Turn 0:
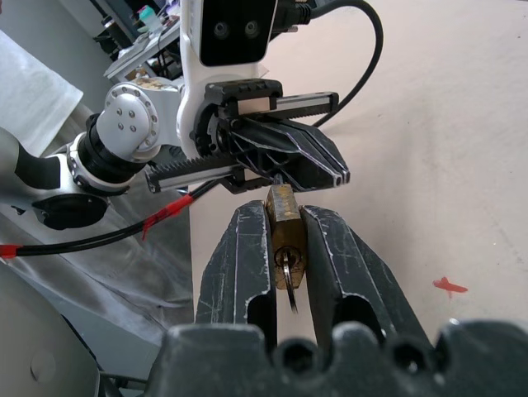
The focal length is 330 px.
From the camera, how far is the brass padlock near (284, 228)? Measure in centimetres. 8.8
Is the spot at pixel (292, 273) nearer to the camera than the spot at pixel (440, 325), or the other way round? spot at pixel (292, 273)
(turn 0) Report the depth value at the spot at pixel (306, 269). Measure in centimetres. 9.1
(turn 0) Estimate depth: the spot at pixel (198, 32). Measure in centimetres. 16.1
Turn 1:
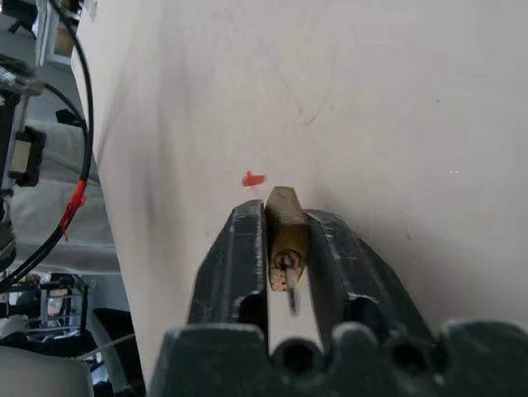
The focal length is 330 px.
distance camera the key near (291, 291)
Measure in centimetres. 9.8
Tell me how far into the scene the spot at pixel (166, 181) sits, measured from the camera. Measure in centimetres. 21.7
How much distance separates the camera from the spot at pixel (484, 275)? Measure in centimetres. 7.0
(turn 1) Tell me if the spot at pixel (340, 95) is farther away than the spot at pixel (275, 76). No
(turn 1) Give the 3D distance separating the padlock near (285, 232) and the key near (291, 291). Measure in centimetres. 2.1
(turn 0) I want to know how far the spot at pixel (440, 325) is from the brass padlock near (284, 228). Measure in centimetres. 12.7
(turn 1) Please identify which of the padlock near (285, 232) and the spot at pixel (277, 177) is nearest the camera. padlock near (285, 232)
